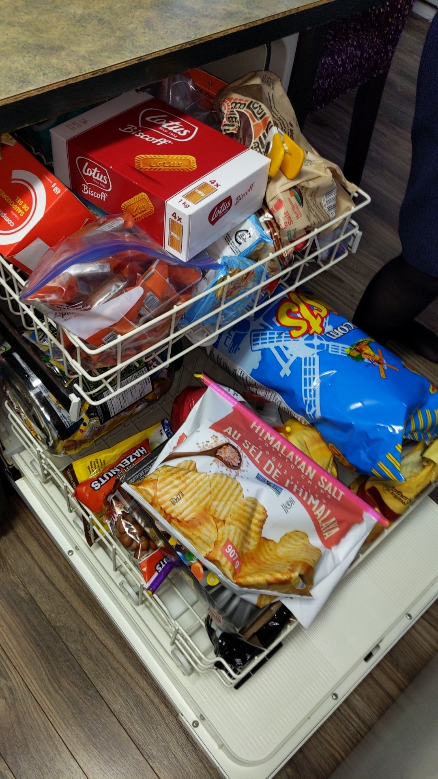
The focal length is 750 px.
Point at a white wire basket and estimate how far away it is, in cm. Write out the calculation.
Position in the image: (126, 569)
Endpoints: (8, 404), (239, 681)
Span in the image = √((239 - 8)² + (681 - 404)²) = 361 px
Physical span ≈ 49.5 cm
Distance from the camera = focal length · physical span / span in the image = 750 · 49.5 / 361 = 102.8 cm
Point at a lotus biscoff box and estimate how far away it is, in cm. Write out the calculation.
Position in the image: (159, 171)
Endpoints: (50, 130), (258, 206)
Span in the image = √((258 - 50)² + (206 - 130)²) = 221 px
Physical span ≈ 25.9 cm
Distance from the camera = focal length · physical span / span in the image = 750 · 25.9 / 221 = 87.9 cm
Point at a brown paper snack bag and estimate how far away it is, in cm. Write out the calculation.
Position in the image: (316, 171)
Endpoints: (238, 79), (331, 229)
Span in the image = √((331 - 238)² + (229 - 79)²) = 176 px
Physical span ≈ 22.4 cm
Distance from the camera = focal length · physical span / span in the image = 750 · 22.4 / 176 = 95.5 cm
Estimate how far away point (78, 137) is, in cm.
88.3
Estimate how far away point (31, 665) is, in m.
1.175
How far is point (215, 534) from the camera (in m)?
0.927
